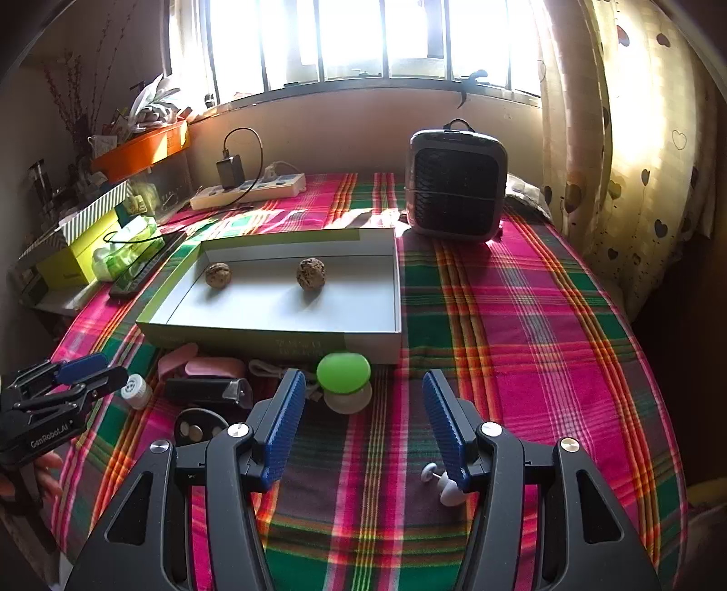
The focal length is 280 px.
Query: Would you say the spot at (x=256, y=383) or the spot at (x=236, y=383) is farther from the camera?
Result: Given the spot at (x=256, y=383) and the spot at (x=236, y=383), the farther one from the lens is the spot at (x=256, y=383).
Query: Tell which is farther away: the spot at (x=487, y=266) or the spot at (x=563, y=372).
Result: Between the spot at (x=563, y=372) and the spot at (x=487, y=266), the one that lies farther from the camera is the spot at (x=487, y=266).
Query: Which would the camera see as farther away: the spot at (x=245, y=383) or the spot at (x=565, y=262)?
Result: Of the spot at (x=245, y=383) and the spot at (x=565, y=262), the one farther from the camera is the spot at (x=565, y=262).
